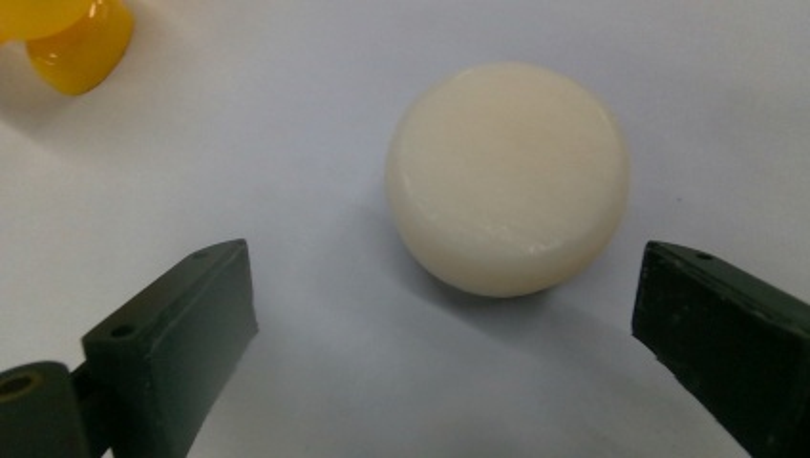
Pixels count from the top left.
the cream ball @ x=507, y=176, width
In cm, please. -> 6.2
